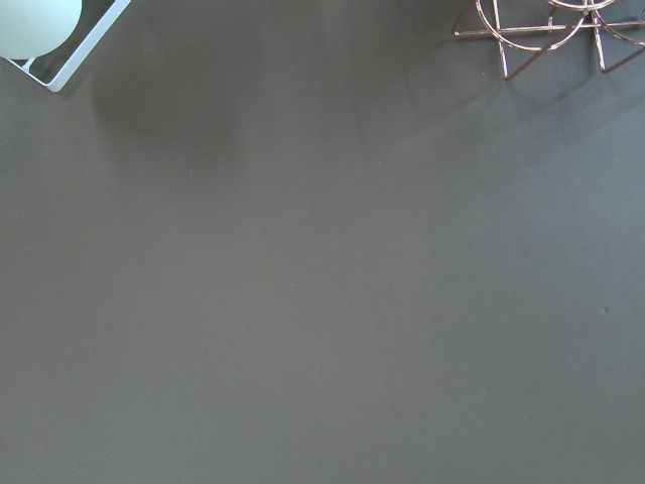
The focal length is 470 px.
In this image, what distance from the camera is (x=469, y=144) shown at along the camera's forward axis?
40.0 cm

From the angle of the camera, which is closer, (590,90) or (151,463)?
(151,463)

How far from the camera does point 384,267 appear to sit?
391 mm

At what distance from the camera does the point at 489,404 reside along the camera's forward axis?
15.36 inches

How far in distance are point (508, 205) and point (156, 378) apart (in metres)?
0.325

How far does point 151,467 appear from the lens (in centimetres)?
37.4

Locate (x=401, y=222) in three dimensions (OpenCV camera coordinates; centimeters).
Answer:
(6.6, -1.9, 39.4)

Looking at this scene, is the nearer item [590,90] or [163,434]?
[163,434]

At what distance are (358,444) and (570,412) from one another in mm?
181

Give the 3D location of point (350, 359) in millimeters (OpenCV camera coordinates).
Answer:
(22, 94, 386)

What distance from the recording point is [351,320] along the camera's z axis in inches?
15.25

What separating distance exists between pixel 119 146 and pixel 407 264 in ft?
0.843

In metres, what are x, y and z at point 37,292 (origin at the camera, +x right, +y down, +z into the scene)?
(-0.229, 0.039, 0.375)

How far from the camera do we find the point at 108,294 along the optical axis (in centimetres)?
37.8

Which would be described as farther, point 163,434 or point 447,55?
point 447,55

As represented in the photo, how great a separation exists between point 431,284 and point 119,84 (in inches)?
12.13

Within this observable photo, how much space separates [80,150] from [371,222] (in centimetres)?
24.6

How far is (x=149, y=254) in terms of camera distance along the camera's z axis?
38.2 cm

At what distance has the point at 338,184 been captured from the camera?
393mm

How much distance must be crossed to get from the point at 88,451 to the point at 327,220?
0.871 feet

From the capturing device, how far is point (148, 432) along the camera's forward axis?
37.5cm
